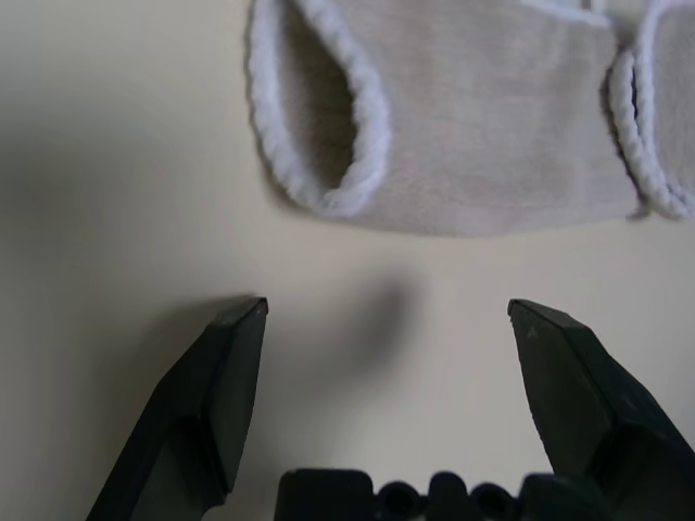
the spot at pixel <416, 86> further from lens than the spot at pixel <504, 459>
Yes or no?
No.

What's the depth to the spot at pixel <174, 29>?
0.136 m.

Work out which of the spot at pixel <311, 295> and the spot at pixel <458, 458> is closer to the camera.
The spot at pixel <311, 295>.

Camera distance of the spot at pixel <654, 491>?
0.068 m.

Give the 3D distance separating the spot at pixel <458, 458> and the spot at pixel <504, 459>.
0.030 m.

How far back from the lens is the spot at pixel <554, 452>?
0.091 m.

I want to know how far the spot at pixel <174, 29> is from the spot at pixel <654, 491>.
0.168 m.

